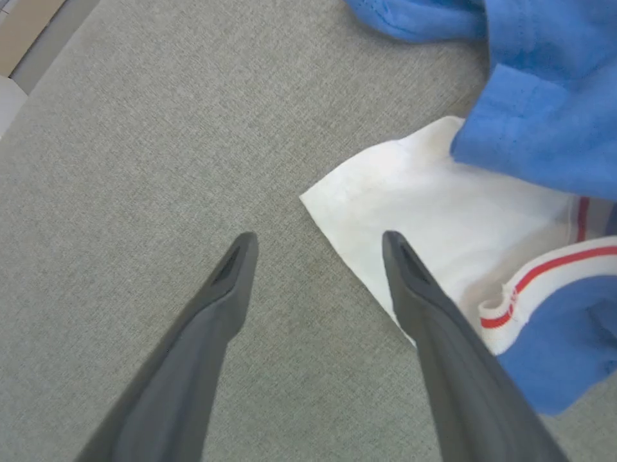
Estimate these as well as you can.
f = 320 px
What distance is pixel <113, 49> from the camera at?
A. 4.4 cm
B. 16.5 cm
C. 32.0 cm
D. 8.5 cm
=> B
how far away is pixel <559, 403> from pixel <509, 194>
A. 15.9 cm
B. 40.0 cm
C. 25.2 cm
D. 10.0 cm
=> D
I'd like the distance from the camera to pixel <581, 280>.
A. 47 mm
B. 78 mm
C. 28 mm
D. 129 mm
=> D
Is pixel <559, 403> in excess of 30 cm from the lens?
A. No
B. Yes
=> A
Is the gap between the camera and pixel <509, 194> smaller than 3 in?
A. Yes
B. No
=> B
